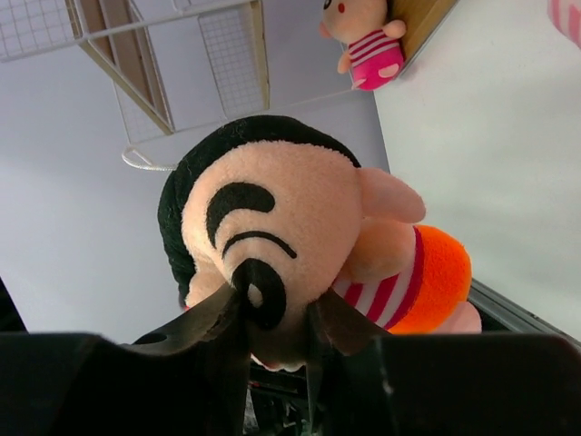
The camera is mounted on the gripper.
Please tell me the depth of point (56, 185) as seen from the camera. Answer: 75.9 cm
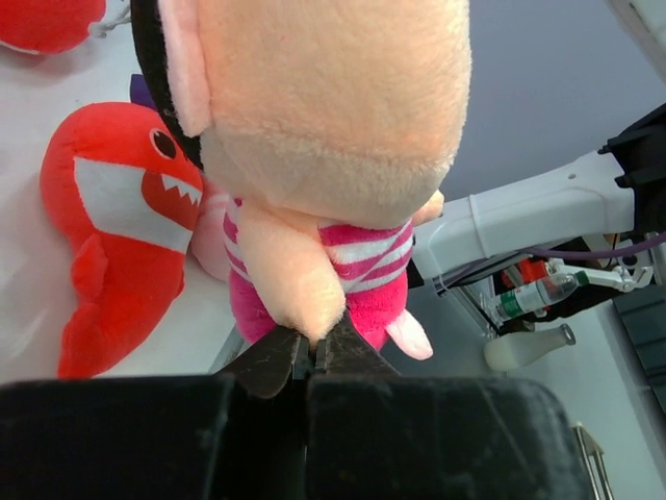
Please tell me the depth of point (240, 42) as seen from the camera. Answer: 9.5 cm
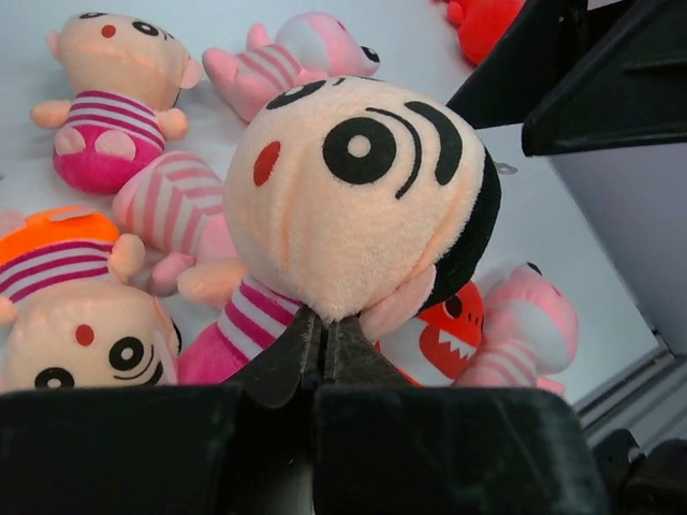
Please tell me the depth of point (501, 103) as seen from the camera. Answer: 21.9 cm
